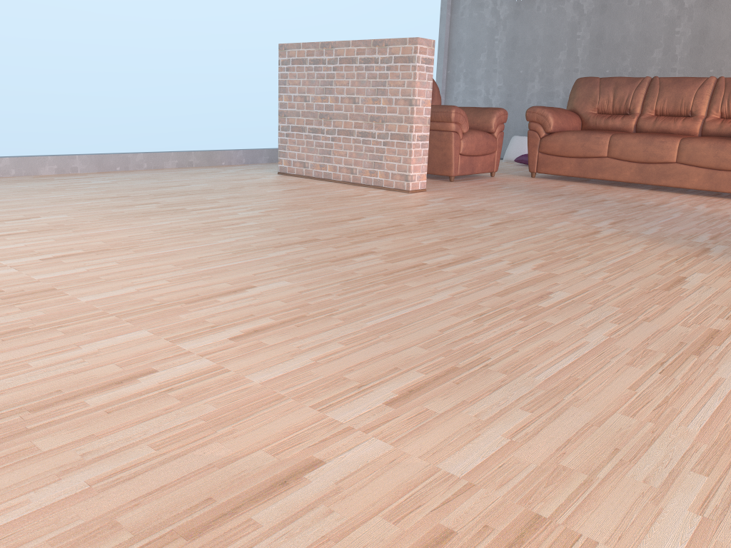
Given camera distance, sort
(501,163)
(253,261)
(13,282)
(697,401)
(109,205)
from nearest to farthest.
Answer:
1. (697,401)
2. (13,282)
3. (253,261)
4. (109,205)
5. (501,163)

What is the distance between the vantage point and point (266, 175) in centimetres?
527

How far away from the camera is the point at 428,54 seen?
440 centimetres

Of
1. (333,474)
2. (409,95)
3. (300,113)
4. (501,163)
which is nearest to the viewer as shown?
(333,474)

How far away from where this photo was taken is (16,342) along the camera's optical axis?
156cm

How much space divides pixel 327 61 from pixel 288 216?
76.5 inches

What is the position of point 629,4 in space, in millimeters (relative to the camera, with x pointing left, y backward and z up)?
(-2821, -6753, 2875)

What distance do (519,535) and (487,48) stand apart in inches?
307

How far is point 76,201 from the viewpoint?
3636mm

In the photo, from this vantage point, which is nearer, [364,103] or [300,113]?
[364,103]

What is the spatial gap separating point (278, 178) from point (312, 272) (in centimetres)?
294

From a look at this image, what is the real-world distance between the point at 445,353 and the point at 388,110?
3.25m

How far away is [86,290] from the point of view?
1.99 m

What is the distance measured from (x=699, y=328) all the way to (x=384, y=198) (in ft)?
8.55

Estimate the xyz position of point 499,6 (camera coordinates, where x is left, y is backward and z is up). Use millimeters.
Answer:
(-1633, -7721, 3261)

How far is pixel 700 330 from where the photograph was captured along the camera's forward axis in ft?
6.06

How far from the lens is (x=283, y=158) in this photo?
211 inches

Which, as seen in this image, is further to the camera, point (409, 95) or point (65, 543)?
point (409, 95)

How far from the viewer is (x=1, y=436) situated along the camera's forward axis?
1129 mm

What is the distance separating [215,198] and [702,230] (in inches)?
112

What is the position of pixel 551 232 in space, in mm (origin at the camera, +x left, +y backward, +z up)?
(-956, -3254, 211)

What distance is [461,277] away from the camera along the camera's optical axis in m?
2.32

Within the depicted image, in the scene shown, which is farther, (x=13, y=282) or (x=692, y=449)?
(x=13, y=282)
